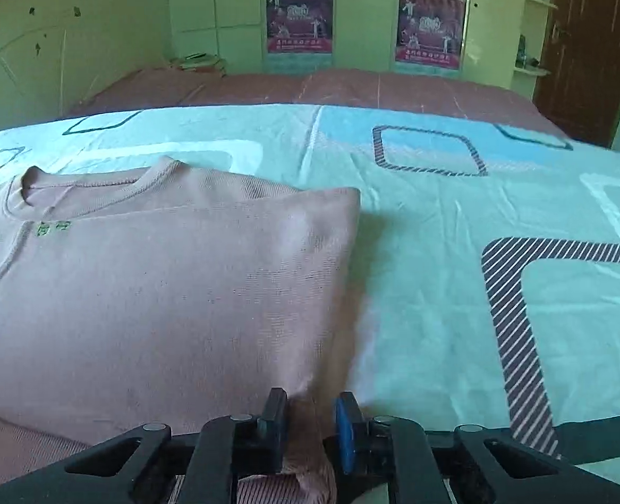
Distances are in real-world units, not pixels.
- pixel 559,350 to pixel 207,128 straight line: 387 millimetres.
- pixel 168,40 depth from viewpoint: 2116 millimetres.
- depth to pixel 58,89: 1259 millimetres.
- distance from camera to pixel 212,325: 187 millimetres.
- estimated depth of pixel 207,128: 414 millimetres.
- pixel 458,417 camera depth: 156 millimetres.
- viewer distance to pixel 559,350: 183 millimetres.
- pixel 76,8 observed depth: 1230 millimetres.
